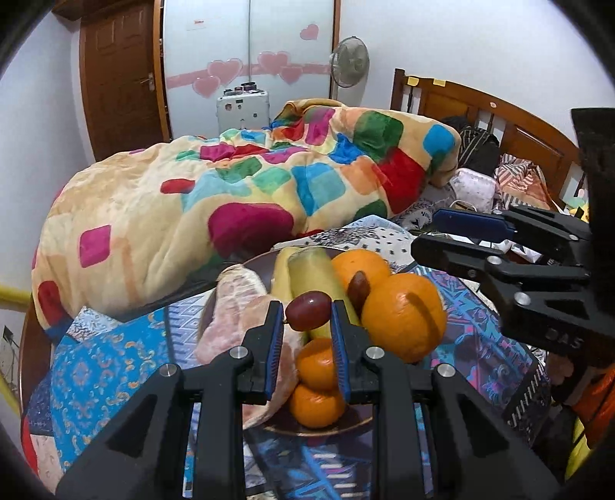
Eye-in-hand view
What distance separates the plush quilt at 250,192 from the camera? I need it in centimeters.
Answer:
Roughly 45.8 cm.
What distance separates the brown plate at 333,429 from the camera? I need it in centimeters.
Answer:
Roughly 12.0 cm.
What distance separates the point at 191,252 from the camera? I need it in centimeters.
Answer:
Roughly 35.2 cm.
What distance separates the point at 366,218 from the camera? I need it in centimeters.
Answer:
Roughly 48.1 cm.
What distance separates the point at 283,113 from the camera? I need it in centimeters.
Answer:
Roughly 97.0 cm.
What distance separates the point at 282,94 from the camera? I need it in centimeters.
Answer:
Roughly 169.0 cm.
